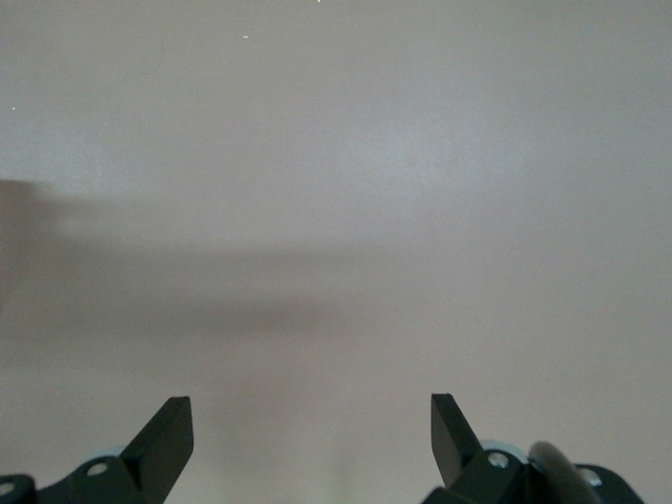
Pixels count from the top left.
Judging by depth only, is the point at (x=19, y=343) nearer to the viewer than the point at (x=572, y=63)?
No.
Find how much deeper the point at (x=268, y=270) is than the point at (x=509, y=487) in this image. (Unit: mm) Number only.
527
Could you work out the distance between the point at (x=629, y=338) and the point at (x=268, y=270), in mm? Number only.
562
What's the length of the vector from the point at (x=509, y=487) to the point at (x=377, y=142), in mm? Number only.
541
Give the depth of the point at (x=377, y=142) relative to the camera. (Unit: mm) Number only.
589
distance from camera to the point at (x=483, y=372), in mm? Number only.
630
